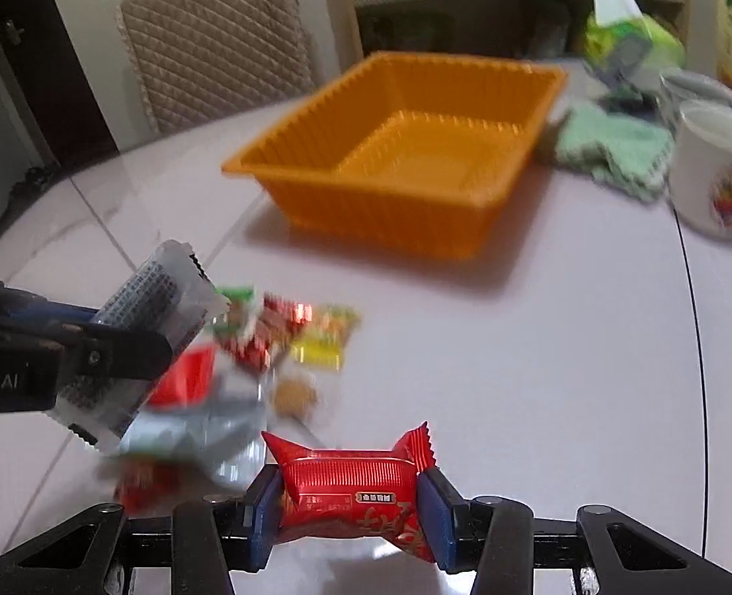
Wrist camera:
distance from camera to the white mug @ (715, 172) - 0.286 meters
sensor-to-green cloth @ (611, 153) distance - 0.371 meters
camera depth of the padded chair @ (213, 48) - 1.058 meters
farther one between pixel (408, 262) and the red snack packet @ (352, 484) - Pixel (408, 262)
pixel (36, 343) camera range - 0.097 meters
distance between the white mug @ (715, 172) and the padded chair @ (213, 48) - 1.114 meters
